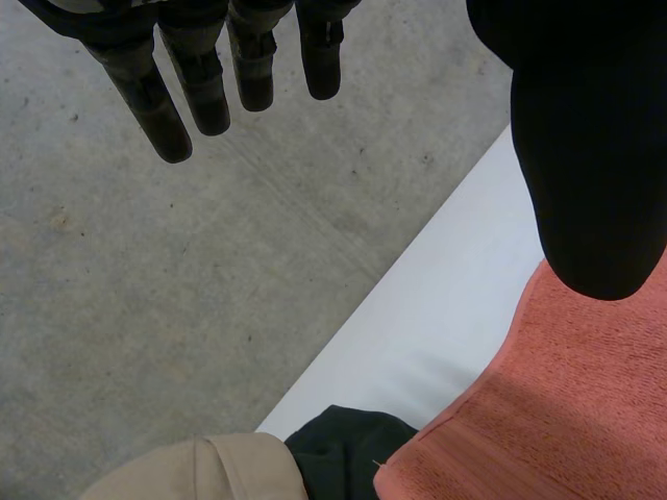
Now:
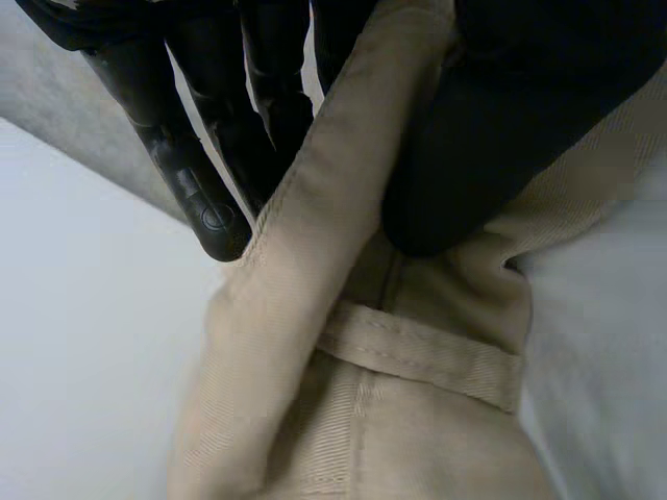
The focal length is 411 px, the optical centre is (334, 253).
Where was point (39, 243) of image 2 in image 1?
out of view
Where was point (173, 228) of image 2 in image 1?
out of view
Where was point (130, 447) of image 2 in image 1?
out of view
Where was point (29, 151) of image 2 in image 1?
out of view
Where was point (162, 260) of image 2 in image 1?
out of view
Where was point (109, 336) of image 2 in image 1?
out of view
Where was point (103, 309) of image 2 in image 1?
out of view
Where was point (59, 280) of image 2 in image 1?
out of view
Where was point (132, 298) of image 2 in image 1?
out of view
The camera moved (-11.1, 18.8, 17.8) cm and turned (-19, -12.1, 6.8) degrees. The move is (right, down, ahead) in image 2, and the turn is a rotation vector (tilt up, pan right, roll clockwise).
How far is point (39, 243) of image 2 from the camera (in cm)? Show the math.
Match in image 1: out of view, so can't triangulate
Depth by eye ≈ 40.4 cm
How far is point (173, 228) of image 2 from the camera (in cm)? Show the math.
Match in image 1: out of view, so can't triangulate
Depth by eye ≈ 48.0 cm
